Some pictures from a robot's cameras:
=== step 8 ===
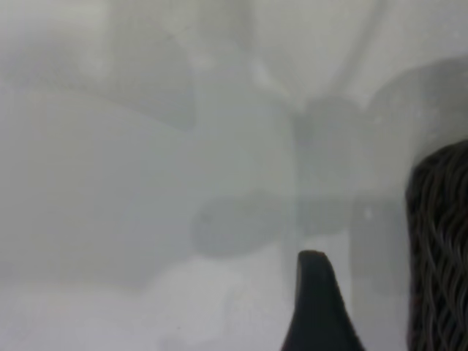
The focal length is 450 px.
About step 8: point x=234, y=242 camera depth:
19.1 cm
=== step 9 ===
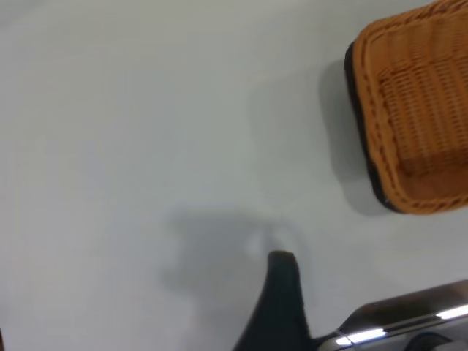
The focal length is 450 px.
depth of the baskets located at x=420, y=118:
52.0 cm
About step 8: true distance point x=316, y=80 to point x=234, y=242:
7.5 cm
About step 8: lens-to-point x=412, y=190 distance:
20.9 cm
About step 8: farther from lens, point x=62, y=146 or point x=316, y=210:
point x=316, y=210
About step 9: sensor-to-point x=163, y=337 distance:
55.9 cm
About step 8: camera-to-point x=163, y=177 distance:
17.4 cm
